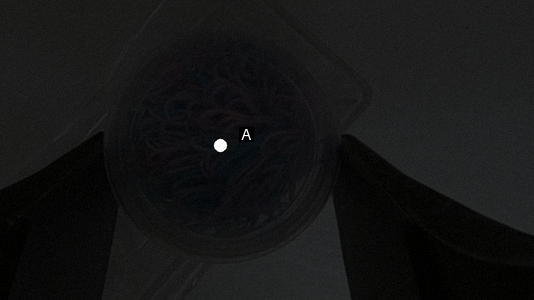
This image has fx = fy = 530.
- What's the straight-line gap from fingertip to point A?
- Around 0.008 m to point A.
